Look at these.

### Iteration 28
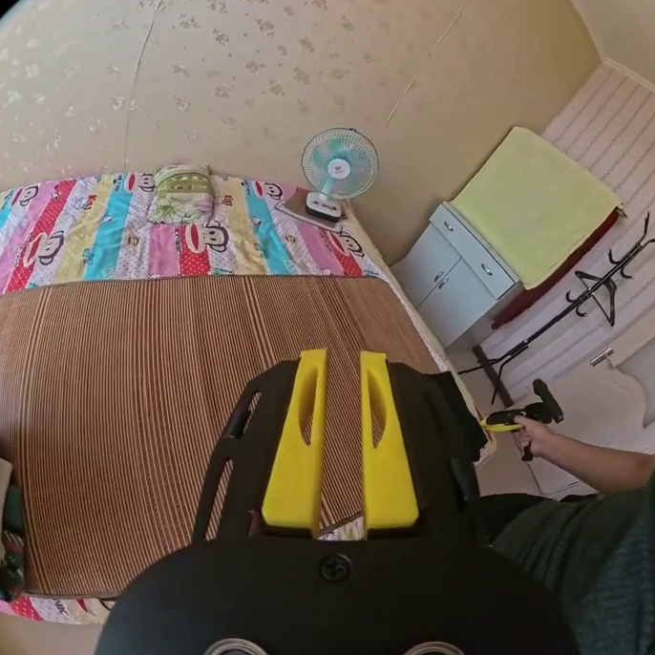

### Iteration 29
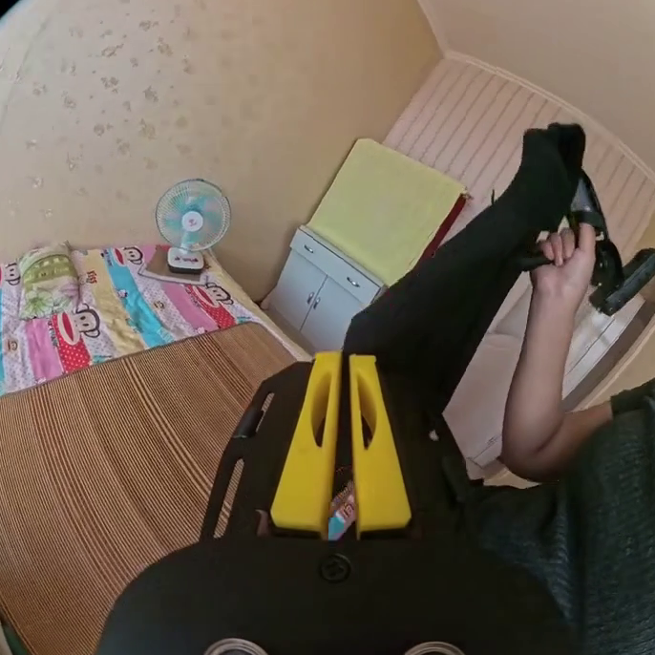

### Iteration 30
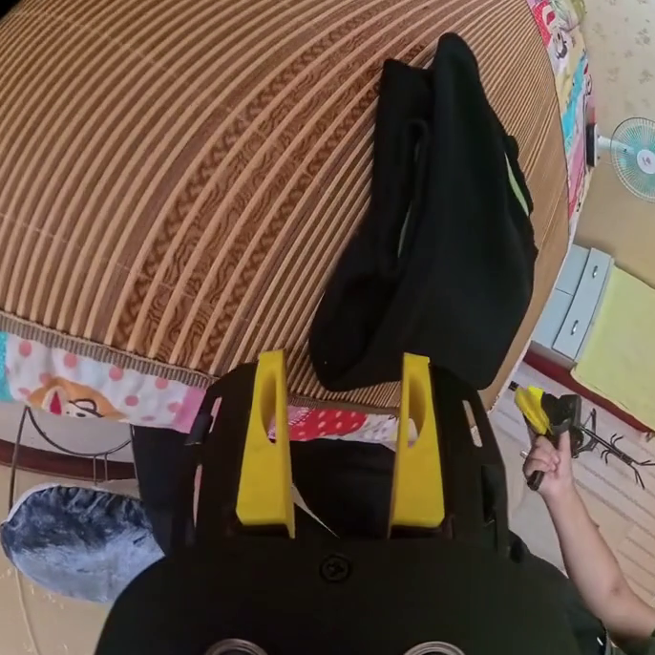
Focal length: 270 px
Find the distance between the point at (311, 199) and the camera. 14.9 cm
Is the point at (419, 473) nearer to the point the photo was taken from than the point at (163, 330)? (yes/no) yes
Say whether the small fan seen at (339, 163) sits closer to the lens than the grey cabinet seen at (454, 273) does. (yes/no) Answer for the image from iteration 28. yes
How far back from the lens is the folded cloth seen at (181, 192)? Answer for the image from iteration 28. 93.4 cm
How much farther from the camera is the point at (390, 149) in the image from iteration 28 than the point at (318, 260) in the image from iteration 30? 117.3 cm
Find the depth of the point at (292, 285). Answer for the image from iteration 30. 16.3 cm
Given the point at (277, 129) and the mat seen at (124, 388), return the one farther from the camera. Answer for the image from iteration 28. the point at (277, 129)
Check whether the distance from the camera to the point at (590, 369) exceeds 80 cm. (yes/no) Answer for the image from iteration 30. yes
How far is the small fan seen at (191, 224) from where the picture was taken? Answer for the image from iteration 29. 108.3 cm
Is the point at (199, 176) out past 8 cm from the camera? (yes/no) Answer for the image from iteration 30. yes
